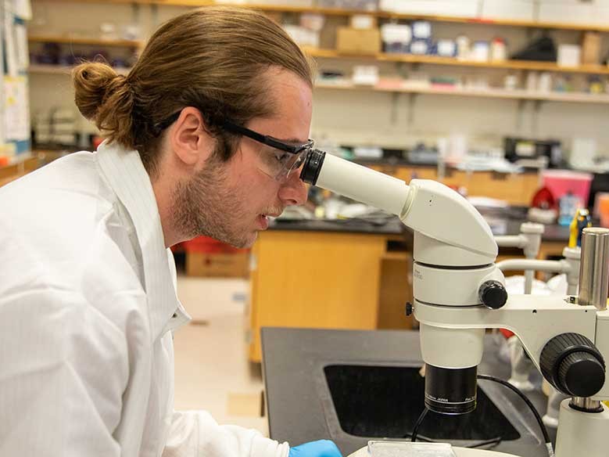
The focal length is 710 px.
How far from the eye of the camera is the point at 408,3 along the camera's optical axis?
5991 millimetres

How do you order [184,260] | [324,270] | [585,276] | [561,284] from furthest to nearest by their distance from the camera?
[184,260] → [324,270] → [561,284] → [585,276]

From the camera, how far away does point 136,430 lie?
0.83 metres

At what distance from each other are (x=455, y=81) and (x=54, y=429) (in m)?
5.93

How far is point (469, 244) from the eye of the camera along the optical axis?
89cm

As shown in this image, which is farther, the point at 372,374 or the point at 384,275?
the point at 384,275

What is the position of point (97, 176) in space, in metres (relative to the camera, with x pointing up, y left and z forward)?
(0.07, 0.28, 0.95)

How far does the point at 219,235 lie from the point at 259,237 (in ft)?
7.24

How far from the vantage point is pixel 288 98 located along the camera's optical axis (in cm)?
101

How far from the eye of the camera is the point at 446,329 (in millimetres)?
916

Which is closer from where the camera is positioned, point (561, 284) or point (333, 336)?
point (561, 284)

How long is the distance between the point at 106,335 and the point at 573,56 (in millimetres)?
6114

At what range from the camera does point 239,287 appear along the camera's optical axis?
204 inches

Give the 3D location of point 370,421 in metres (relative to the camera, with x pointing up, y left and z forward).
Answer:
(-0.42, -0.14, 1.52)

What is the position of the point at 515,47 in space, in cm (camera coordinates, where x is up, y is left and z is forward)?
(164, -191, 640)

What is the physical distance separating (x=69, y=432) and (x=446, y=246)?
489 mm

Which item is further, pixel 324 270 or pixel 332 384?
pixel 324 270

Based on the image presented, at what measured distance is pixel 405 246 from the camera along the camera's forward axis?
343cm

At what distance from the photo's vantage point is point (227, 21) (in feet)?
3.31

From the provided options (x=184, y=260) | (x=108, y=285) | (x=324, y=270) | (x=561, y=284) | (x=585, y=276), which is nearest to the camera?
(x=108, y=285)

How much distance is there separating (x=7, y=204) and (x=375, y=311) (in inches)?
107

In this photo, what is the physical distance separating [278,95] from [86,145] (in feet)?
17.4

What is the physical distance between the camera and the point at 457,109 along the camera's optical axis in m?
6.52
